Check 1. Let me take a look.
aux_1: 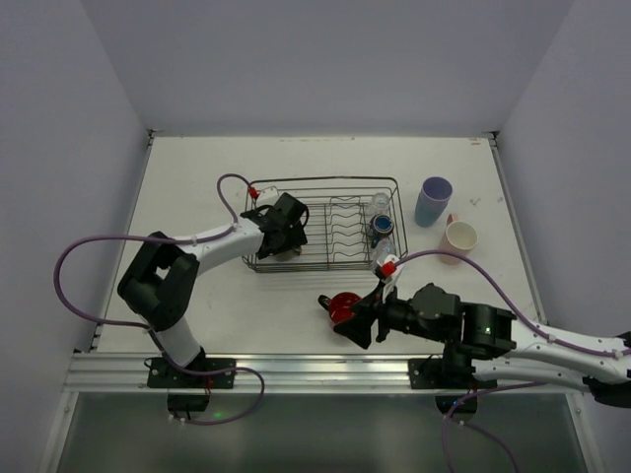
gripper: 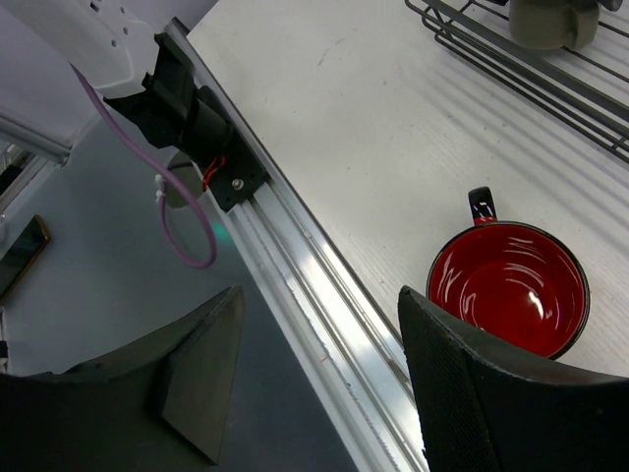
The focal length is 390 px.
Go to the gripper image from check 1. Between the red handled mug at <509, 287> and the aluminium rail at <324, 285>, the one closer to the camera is the red handled mug.
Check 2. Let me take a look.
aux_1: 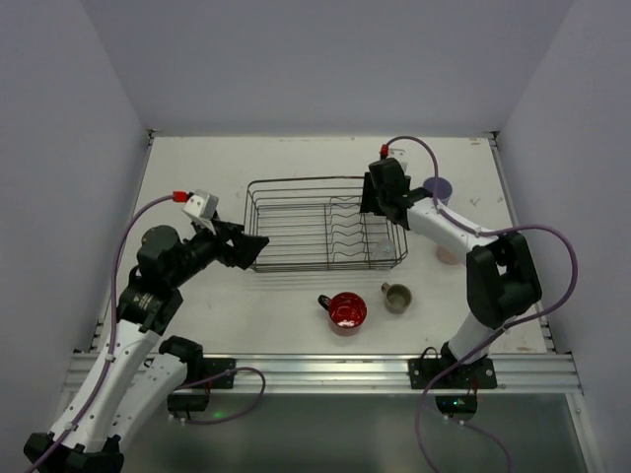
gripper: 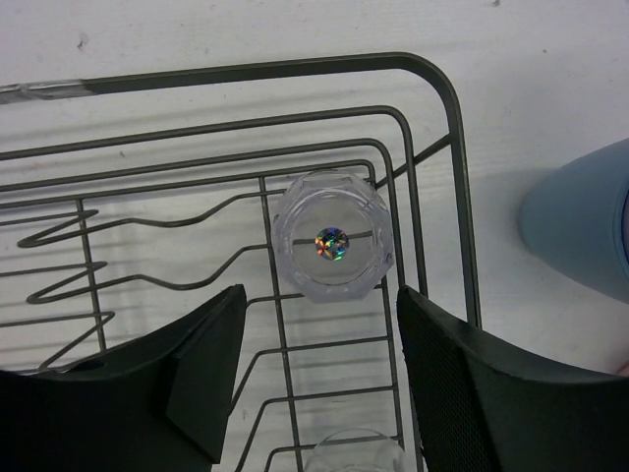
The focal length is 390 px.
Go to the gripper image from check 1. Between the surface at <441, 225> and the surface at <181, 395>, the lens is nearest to the surface at <181, 395>.
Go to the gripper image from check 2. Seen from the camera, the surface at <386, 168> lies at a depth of 21 centimeters.
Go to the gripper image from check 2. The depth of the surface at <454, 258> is 23 centimeters.
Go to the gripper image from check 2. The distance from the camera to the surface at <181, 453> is 8 centimeters.
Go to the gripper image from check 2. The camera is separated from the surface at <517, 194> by 23 centimeters.
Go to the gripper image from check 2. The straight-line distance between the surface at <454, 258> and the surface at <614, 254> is 10 centimeters.
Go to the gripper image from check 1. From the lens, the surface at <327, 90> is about 44 centimeters away.
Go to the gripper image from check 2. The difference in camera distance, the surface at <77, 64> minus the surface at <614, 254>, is 10 centimeters.
